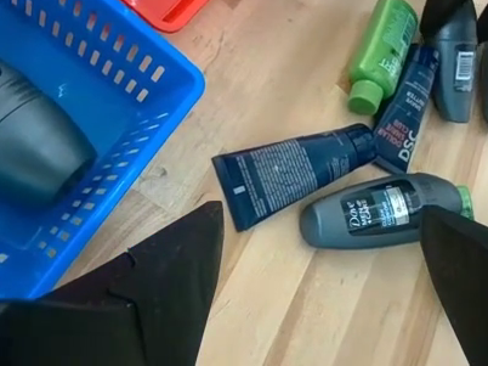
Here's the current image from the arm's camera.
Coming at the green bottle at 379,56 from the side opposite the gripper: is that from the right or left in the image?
right
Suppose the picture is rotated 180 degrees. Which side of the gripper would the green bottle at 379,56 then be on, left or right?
left
